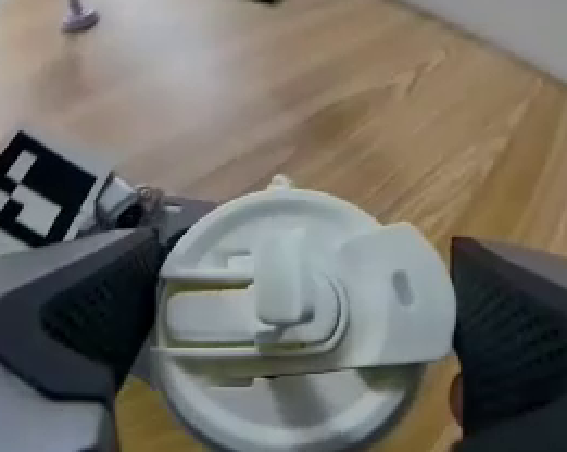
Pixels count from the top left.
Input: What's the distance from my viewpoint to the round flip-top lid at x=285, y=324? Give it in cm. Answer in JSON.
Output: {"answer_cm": 8.3}
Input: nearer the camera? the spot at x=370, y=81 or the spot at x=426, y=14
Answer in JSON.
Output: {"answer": "spot at x=370, y=81"}
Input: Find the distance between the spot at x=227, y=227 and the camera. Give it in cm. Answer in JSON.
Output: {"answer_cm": 10.3}
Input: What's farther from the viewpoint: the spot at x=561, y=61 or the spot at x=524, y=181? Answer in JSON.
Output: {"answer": "spot at x=561, y=61"}
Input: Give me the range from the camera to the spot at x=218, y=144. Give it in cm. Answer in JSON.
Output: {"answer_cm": 37.7}
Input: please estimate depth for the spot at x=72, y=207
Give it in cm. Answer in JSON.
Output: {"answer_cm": 17.3}
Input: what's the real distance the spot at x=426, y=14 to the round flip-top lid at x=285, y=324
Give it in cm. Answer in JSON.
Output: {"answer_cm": 71.8}
